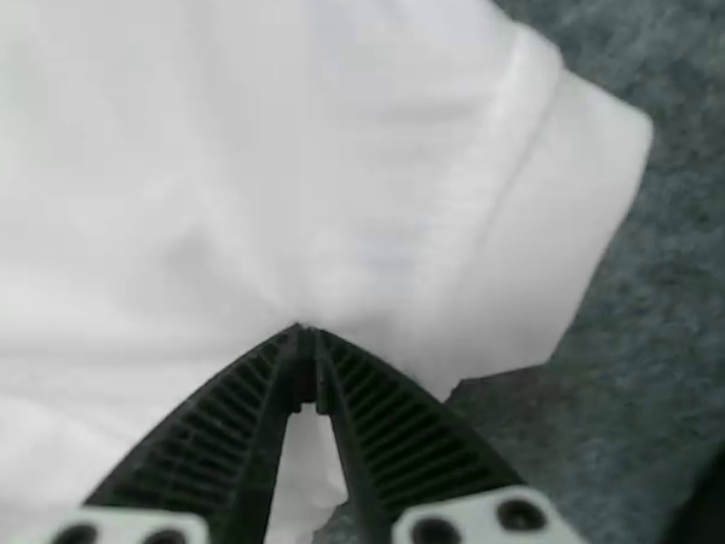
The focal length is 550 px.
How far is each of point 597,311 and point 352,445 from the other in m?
0.056

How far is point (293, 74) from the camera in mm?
97

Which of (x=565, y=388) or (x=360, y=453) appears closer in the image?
(x=360, y=453)

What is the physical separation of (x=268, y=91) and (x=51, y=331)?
6.8 cm

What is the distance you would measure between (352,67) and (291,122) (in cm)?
1.5

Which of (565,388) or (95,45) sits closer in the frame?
(95,45)

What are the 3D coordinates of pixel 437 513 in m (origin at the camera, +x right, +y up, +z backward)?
(0.010, -0.033, -0.076)

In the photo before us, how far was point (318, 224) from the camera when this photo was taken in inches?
4.29

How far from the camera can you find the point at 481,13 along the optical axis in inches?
3.61

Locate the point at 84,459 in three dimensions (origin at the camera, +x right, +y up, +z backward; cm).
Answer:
(-6.4, -4.3, -12.6)

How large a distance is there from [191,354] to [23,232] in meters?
0.041

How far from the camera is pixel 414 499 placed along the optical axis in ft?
0.272

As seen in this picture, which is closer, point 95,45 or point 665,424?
point 95,45

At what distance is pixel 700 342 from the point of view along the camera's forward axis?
0.379ft

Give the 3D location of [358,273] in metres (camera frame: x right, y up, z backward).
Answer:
(-0.001, 0.000, -0.113)

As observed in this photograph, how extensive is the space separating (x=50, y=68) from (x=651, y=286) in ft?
0.392

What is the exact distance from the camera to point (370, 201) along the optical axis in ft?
0.352

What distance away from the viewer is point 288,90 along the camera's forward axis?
98 millimetres

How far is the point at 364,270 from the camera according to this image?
4.45 inches

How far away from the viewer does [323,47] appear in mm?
96
